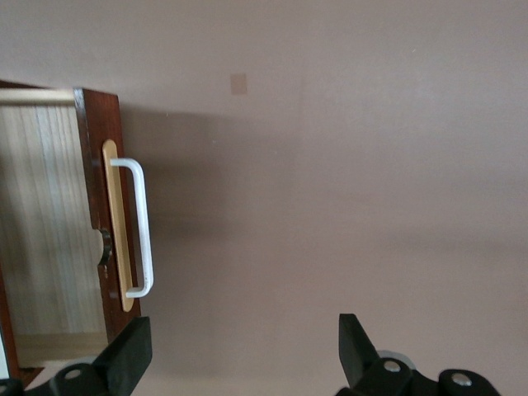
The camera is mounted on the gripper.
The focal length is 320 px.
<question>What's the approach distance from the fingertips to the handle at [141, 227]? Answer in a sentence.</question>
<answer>Measured along the approach axis, the fingertips are short of the handle at [141, 227] by 211 mm.</answer>
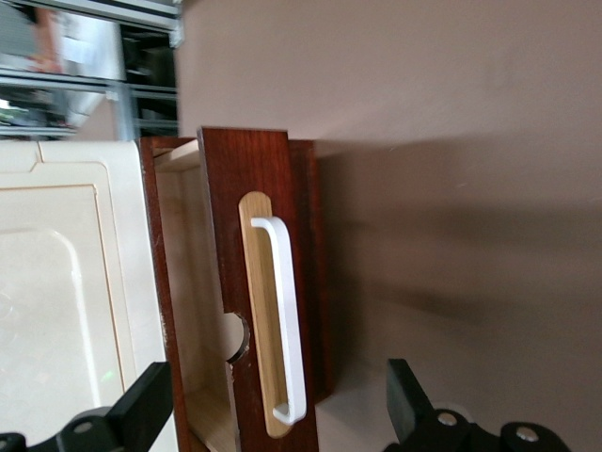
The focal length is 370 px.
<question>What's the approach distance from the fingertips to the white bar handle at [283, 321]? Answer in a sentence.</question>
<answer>Measured along the approach axis, the fingertips are short of the white bar handle at [283, 321] by 108 mm.</answer>
